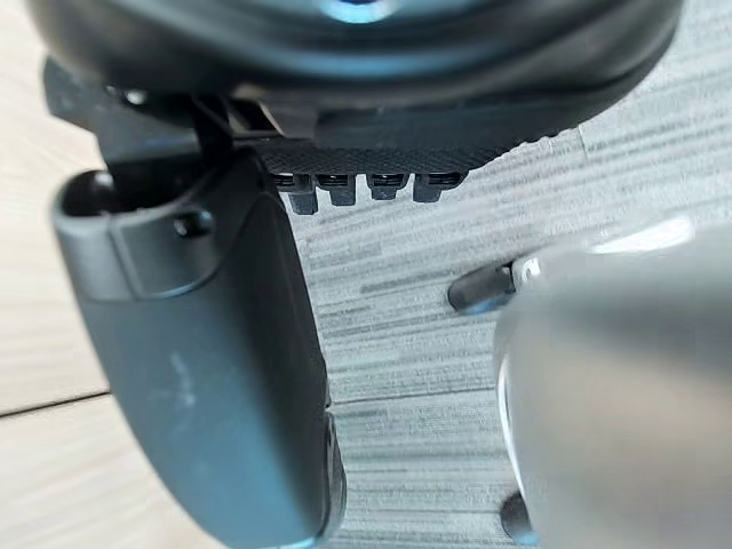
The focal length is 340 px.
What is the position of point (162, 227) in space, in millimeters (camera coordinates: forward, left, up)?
(48, 29, 7)

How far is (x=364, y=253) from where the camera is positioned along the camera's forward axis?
24.38 inches

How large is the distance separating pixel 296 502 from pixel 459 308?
1.631 feet

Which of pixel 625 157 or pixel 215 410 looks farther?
pixel 625 157

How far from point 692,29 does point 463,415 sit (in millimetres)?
651

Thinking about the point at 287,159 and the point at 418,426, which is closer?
the point at 287,159

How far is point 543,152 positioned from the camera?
20.80 inches

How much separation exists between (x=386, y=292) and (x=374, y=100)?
555 mm

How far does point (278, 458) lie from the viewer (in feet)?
0.227

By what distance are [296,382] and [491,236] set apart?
1.721 feet

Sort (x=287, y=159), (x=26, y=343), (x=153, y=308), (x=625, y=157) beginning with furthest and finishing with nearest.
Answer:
(x=625, y=157)
(x=26, y=343)
(x=287, y=159)
(x=153, y=308)

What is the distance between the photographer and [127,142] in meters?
0.051

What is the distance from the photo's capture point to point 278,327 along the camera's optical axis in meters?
0.066

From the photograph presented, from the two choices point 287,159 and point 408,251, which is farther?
point 408,251

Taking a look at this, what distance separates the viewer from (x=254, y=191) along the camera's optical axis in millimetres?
62

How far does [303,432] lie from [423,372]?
1.716 ft

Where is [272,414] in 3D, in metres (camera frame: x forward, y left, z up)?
(0.067, 0.019, -0.026)

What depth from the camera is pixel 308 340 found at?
7.7 cm

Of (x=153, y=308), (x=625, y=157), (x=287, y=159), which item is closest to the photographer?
(x=153, y=308)

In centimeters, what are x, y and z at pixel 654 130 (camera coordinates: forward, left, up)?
(48.2, -39.5, 20.5)

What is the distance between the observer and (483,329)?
545mm

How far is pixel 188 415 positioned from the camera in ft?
0.197
